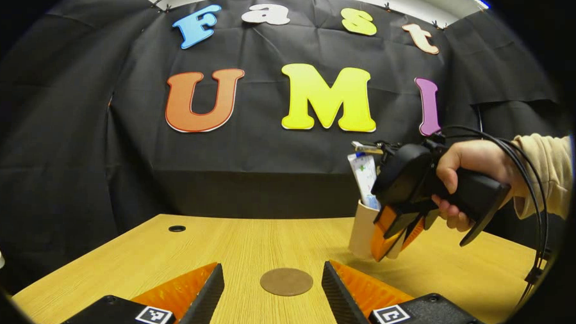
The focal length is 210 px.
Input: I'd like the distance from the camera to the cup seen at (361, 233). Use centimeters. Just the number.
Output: 31.0
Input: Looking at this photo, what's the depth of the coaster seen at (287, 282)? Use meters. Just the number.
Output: 0.279
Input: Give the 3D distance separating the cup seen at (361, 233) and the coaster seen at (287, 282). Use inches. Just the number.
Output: 6.1
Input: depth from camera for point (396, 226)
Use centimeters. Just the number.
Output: 21.4
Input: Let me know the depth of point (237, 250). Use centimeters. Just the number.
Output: 39.3
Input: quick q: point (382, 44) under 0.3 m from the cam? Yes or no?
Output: No
